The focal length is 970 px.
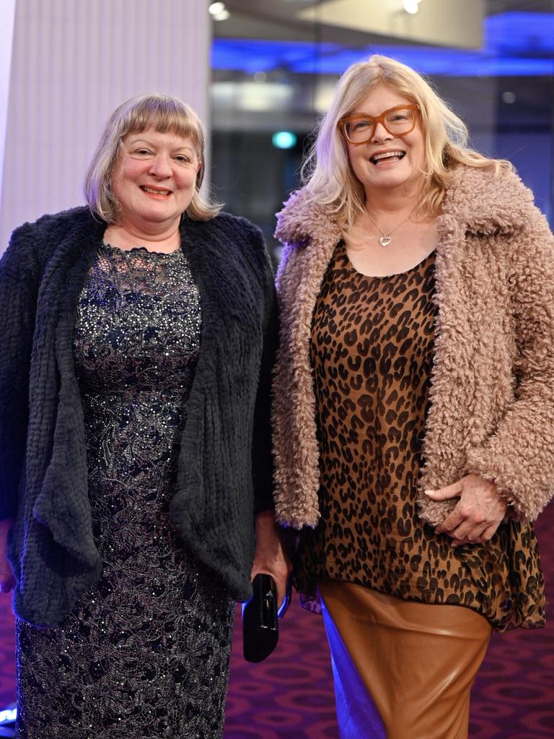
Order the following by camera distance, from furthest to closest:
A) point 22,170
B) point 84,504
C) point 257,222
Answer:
point 257,222 → point 22,170 → point 84,504

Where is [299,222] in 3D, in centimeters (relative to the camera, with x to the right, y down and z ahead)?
(5, -34, 227)

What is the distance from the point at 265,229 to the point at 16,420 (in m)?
7.33

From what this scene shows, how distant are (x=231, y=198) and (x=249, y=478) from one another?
7561mm

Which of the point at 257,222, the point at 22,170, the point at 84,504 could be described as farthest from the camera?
the point at 257,222

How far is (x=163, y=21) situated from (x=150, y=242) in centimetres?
224

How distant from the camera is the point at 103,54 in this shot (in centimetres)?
391

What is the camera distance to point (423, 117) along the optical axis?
83.5 inches

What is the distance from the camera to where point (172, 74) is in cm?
399

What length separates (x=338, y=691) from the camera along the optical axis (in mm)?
2236

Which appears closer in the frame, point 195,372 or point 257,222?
point 195,372

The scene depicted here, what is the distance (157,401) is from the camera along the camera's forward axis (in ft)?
6.49

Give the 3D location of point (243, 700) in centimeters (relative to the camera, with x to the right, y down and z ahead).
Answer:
(-11, 108, 319)

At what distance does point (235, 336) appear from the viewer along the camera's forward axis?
202 centimetres

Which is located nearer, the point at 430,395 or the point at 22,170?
the point at 430,395

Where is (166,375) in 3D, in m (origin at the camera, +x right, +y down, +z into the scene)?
(-0.23, 0.01, 1.98)

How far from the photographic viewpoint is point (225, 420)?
6.57ft

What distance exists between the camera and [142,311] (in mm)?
1963

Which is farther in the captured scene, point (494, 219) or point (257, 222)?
point (257, 222)

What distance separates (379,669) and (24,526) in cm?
81

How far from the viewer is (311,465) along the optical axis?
6.98 ft

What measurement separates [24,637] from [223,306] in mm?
798

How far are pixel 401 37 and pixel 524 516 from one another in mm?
7081
